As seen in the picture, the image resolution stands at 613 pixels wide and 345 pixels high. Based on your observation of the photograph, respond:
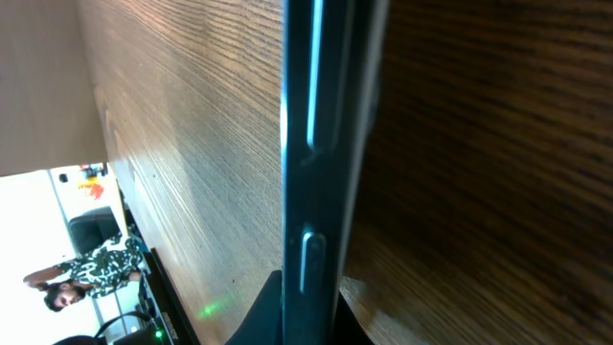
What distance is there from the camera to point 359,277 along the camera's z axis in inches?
4.45

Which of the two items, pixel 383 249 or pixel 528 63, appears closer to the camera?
pixel 528 63

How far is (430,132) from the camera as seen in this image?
0.256ft

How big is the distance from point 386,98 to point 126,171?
55.6cm

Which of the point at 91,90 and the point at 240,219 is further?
the point at 91,90

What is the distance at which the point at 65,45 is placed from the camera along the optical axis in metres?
0.616

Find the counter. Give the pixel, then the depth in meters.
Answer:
[183, 144], 0.243 meters

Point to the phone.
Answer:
(311, 144)

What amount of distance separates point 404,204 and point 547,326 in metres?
0.041

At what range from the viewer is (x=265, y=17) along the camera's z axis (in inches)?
4.76

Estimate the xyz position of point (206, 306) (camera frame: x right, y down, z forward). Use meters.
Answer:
(-0.097, 0.134, 0.309)

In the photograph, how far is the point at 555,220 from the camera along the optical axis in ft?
0.202

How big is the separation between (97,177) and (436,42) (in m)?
2.340

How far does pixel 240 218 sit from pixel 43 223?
2.634 metres

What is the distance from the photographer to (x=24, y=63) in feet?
1.948

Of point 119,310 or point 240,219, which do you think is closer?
point 240,219

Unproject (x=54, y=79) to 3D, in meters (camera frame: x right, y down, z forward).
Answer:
(-0.511, -0.189, 0.629)

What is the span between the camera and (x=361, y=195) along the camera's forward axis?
10.2 cm

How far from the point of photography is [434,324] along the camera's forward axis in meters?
0.091
